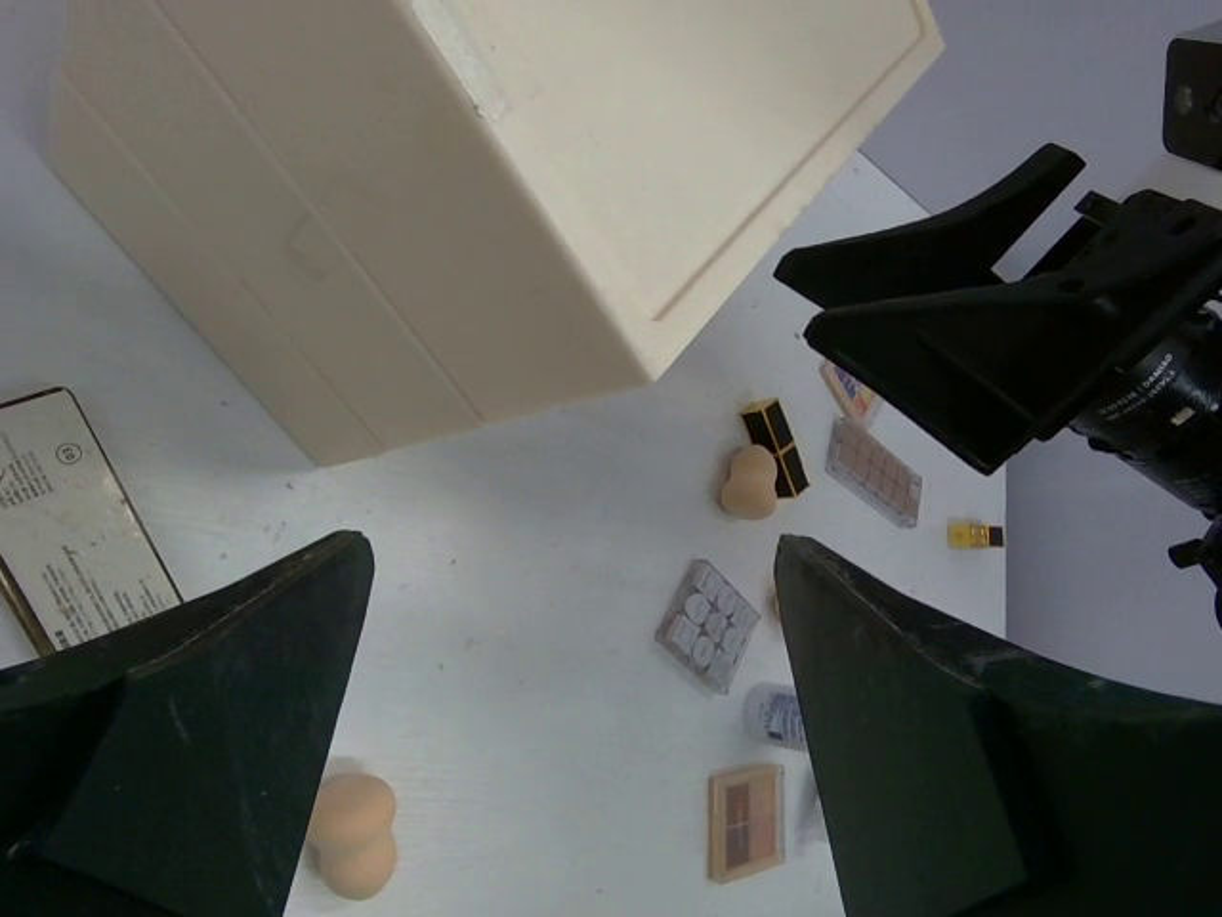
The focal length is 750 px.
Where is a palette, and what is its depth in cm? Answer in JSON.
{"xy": [749, 793], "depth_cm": 52.3}
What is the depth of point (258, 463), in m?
0.349
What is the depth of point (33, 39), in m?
0.309
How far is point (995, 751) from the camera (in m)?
0.067
